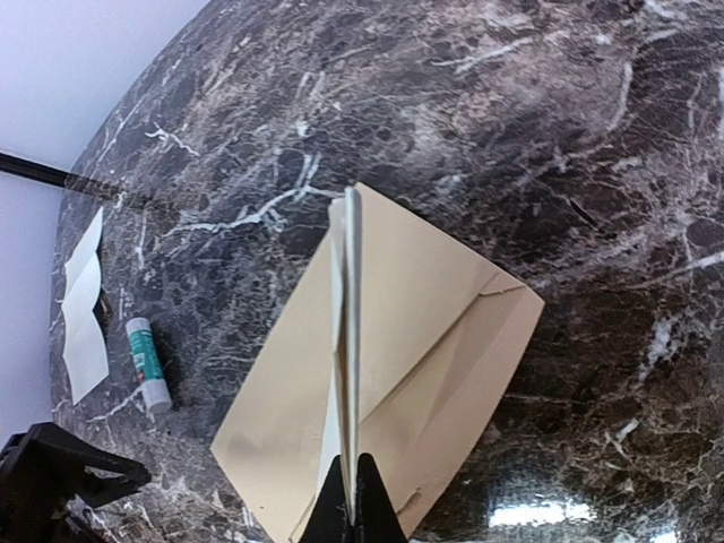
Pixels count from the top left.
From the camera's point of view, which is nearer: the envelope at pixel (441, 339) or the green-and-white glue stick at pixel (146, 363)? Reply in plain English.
The envelope is in front.
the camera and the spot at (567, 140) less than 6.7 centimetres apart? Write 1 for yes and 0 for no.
0
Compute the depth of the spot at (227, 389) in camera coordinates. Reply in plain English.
Close to 25.8 centimetres.
